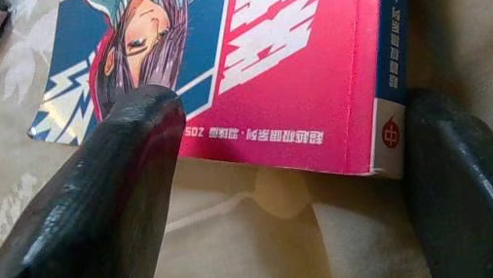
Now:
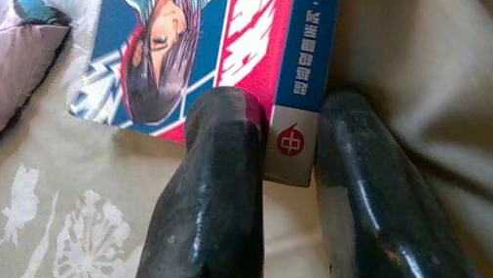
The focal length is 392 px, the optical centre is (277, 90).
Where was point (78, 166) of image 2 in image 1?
[15, 150]
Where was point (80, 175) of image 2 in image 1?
[17, 159]
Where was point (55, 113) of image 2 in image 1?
out of view
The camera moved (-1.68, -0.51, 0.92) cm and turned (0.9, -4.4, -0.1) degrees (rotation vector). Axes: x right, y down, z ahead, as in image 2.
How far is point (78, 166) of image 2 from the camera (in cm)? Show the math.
Match in image 1: (15, 150)
Lens distortion: small
Without the rotation = (15, 150) rotated by (-0.9, 4.4, 0.1) degrees = (56, 153)
Disparity in x = 56 − 78 = -22 px
Pixels from centre = 56 − 277 = -221 px
Depth = (focal length × move right − pixels from centre × move ahead) / disparity = (392 × (-1.68) − (-221) × 0.92) / (-22) = (-658.56 − (-203.32)) / (-22) = -455.24 / (-22) = 20.7 cm
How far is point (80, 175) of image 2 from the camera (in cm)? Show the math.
Match in image 1: (17, 159)
Lens distortion: small
Without the rotation = (17, 159) rotated by (-0.9, 4.4, 0.1) degrees = (58, 162)
Disparity in x = 58 − 80 = -22 px
Pixels from centre = 58 − 277 = -219 px
Depth = (focal length × move right − pixels from centre × move ahead) / disparity = (392 × (-1.68) − (-219) × 0.92) / (-22) = (-658.56 − (-201.48)) / (-22) = -457.08 / (-22) = 20.8 cm
